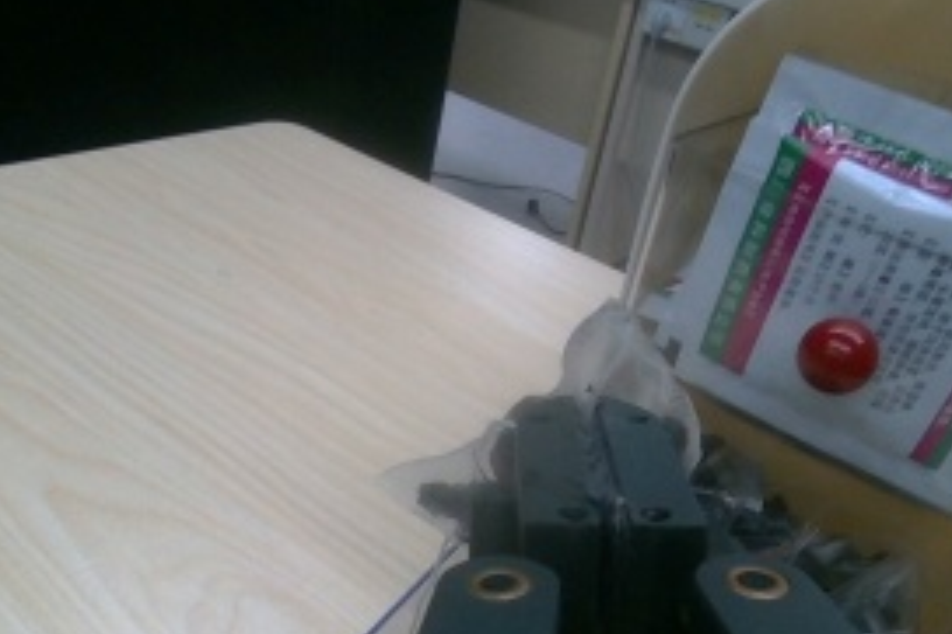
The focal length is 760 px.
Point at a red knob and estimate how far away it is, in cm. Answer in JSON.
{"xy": [834, 355], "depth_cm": 16.7}
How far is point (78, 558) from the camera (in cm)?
25.5
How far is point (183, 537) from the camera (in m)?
0.270
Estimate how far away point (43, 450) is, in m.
0.291
